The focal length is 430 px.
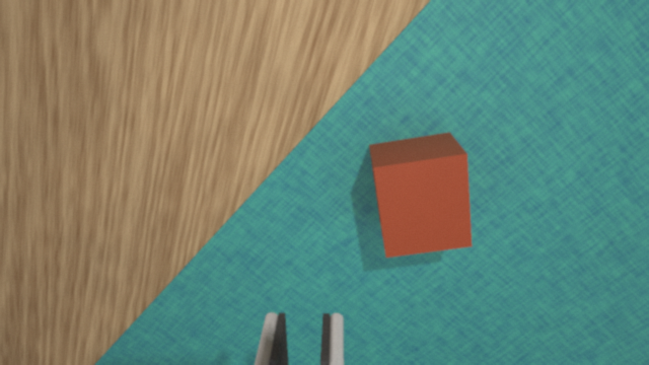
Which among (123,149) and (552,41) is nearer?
(552,41)

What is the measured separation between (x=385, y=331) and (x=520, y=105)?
0.559 ft

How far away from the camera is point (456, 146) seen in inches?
8.65

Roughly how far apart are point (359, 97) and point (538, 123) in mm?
100

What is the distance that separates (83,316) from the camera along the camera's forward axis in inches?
12.04

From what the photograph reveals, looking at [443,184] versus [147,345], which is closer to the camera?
[443,184]

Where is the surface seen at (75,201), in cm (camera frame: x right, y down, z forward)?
(-15.5, 1.2, 27.0)

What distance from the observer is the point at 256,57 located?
231 mm

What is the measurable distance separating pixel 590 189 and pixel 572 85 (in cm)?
6.4

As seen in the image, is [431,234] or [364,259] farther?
[364,259]

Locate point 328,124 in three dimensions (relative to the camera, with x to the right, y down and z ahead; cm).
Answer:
(0.2, -3.3, 24.2)

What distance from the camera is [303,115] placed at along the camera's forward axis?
0.243 meters

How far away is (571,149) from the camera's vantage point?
0.243 m

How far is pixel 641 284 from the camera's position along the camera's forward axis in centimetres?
27.7

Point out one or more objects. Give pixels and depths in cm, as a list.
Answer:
- block (422, 194): 21.8 cm

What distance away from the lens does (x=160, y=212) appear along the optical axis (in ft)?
0.888

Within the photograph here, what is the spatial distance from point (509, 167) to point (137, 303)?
10.17 inches

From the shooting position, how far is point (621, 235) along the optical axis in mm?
264
